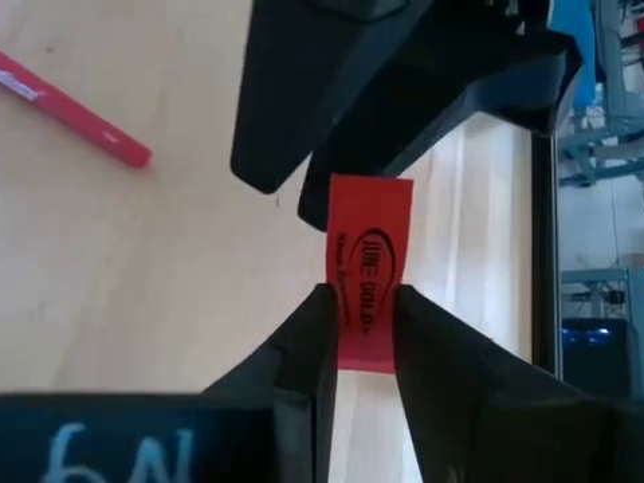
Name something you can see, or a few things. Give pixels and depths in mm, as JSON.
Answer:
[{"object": "red eraser", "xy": [368, 262], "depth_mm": 111}]

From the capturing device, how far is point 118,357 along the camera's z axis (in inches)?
5.59

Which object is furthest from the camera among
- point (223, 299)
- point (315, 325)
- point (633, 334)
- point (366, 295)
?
point (633, 334)

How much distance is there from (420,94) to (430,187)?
7.46 inches

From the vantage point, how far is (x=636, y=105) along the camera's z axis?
300.0 centimetres

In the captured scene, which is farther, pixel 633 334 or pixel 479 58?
pixel 633 334

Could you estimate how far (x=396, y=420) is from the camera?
9.62 inches

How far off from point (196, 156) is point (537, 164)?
408 mm

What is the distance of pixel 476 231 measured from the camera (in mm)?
347

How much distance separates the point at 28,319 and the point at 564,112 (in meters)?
0.193

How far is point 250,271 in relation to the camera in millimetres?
184

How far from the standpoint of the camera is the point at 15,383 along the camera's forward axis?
4.77 inches

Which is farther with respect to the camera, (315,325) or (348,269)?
(348,269)

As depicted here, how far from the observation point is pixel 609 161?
3454 millimetres

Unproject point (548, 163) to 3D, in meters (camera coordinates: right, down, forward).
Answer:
(0.240, -0.084, 0.462)

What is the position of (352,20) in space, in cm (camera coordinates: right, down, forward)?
(0.6, -4.1, 8.0)

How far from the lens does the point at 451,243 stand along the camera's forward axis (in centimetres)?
31.6

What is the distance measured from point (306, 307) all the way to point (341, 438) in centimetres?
14.3
